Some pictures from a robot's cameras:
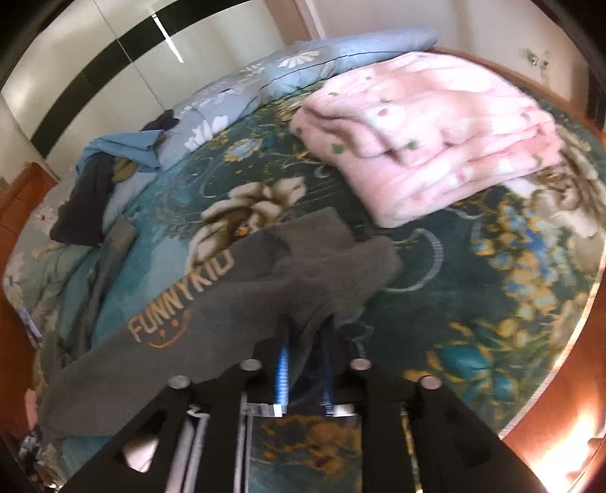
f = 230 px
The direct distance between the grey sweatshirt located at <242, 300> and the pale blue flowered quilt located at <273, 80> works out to 51.3 cm.
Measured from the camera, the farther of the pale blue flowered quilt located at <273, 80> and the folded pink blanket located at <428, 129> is the pale blue flowered quilt.
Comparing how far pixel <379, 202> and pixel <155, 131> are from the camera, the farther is pixel <155, 131>.
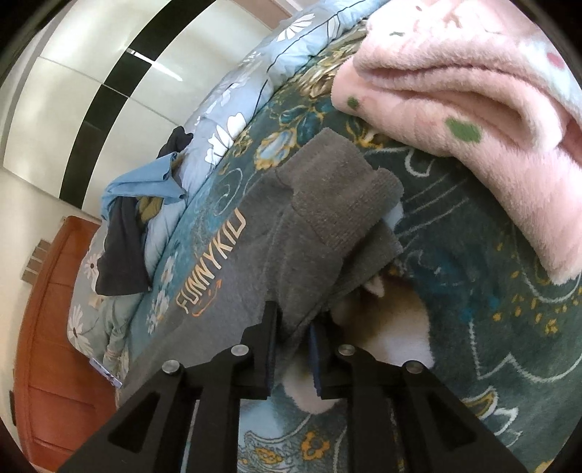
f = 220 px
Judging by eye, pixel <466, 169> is 9.6 cm from the camera.
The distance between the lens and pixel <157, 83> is 102.8 cm.
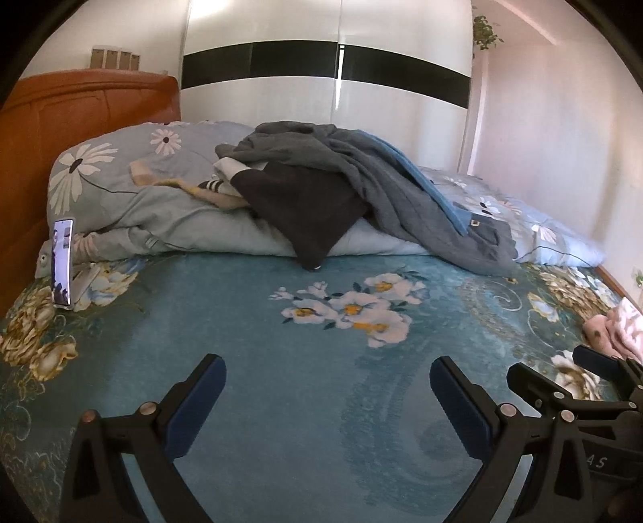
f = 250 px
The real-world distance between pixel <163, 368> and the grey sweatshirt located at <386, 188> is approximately 43.2 cm.
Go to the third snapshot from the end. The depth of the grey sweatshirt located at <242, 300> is 16.6 cm.
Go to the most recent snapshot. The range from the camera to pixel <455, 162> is 157.0 cm.
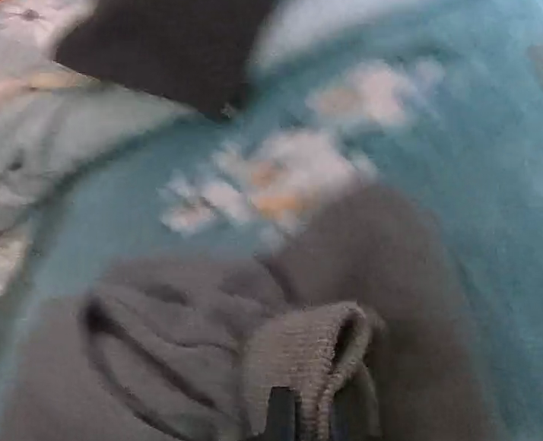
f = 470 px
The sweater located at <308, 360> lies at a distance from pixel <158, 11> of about 34.1 cm.
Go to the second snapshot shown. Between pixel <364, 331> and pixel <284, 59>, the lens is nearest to pixel <364, 331>.
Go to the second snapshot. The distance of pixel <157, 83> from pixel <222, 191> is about 153.1 cm.
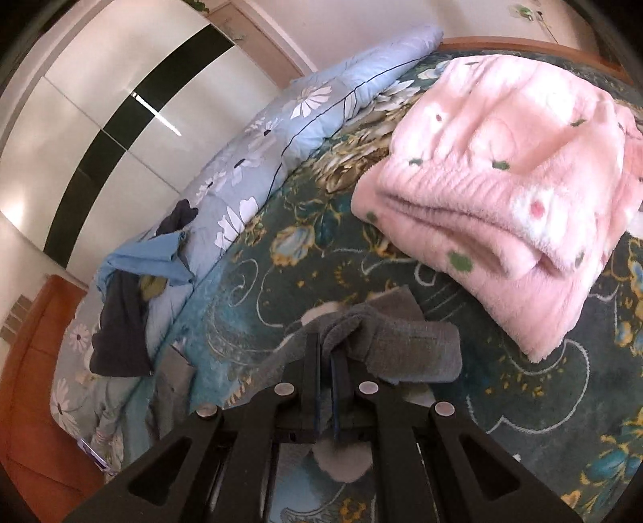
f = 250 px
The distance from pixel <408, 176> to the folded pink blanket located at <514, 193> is 7.4 cm.
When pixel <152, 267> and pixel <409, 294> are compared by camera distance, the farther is pixel <152, 267>.
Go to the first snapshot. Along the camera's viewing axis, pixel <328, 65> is 41.2 cm out.
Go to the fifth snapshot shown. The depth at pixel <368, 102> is 41.6 cm.
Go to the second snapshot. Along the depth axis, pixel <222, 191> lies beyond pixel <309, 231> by 21.7 cm.
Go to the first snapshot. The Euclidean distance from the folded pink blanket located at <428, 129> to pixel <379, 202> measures 6.7 cm.
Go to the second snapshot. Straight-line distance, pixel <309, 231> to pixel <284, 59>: 39.2 cm.
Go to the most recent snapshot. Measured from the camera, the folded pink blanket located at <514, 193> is 8.6 cm away.
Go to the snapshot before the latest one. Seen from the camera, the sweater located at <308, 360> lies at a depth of 12.0 cm.
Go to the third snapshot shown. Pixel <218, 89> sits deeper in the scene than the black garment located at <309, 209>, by 75.8 cm.
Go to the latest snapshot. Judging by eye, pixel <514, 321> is 10.1 cm from the camera.
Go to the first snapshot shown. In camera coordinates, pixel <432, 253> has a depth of 16.0 cm.
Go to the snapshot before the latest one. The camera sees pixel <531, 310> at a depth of 15.1 cm.
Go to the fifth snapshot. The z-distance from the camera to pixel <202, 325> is 38.2 cm.
